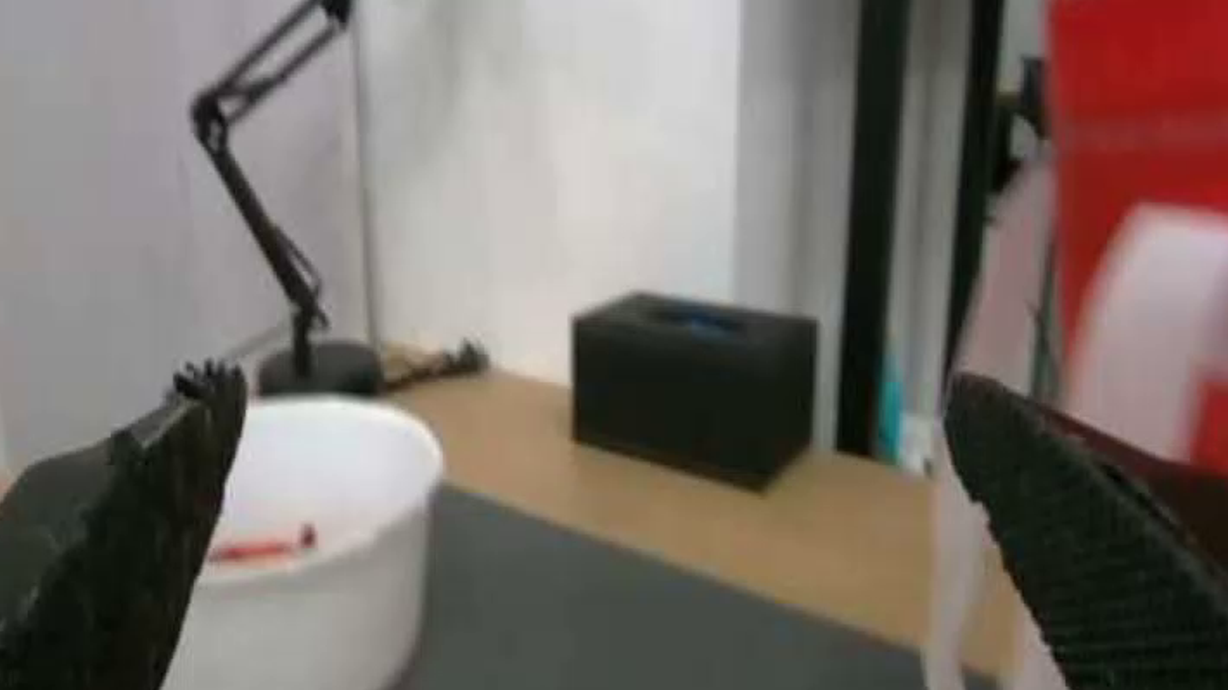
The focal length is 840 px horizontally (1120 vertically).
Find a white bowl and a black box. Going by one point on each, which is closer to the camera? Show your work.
White bowl: pixel (293, 640), depth ≈ 42.9 cm
Black box: pixel (690, 384), depth ≈ 74.0 cm
Depths: 42.9 < 74.0
Closer: white bowl
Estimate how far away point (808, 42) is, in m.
0.89
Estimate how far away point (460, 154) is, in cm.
102.0
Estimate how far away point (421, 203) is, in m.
1.08
